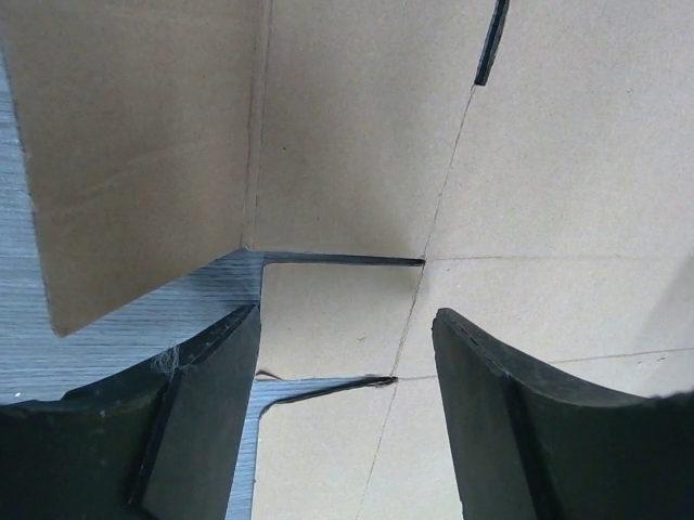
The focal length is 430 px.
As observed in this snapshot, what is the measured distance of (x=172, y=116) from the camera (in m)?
0.094

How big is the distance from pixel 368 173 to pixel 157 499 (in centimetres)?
9.9

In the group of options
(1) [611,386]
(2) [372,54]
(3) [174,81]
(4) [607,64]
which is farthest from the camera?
(1) [611,386]

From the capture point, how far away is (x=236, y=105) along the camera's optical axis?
10.9cm

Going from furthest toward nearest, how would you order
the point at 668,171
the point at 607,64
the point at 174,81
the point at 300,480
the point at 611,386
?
the point at 611,386 > the point at 300,480 > the point at 668,171 > the point at 607,64 > the point at 174,81

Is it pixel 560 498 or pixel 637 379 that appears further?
pixel 637 379

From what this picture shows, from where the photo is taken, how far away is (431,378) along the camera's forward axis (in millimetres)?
192

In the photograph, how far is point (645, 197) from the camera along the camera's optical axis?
0.169 meters

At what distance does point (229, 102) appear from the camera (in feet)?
0.350

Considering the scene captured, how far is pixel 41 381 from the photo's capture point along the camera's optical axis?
5.45 inches

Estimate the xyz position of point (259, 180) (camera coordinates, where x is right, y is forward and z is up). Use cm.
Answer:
(-2.6, 12.4, 2.4)

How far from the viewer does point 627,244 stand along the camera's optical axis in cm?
18.0

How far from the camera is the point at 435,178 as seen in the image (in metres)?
0.139

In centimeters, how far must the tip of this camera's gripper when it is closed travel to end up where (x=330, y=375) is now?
3.8

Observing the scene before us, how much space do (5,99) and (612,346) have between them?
0.850ft

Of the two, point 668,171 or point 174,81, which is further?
point 668,171

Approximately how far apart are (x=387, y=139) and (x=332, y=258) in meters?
0.043

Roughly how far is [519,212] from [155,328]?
0.441ft

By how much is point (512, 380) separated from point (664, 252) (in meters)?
0.157

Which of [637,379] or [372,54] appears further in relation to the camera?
[637,379]

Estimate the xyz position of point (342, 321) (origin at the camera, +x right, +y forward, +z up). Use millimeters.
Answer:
(-2, 160, -22)

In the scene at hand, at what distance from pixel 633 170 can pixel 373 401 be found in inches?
5.55

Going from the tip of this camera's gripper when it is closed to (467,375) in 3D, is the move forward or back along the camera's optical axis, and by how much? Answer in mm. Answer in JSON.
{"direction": "back", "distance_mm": 46}

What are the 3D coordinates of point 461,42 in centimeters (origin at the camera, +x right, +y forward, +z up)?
(3.2, 11.9, 6.2)

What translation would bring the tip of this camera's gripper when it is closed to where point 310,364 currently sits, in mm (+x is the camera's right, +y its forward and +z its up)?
(-12, 18, -23)

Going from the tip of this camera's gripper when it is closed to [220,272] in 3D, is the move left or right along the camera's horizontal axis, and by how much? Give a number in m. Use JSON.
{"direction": "left", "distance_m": 0.038}

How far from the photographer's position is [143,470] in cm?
6.8
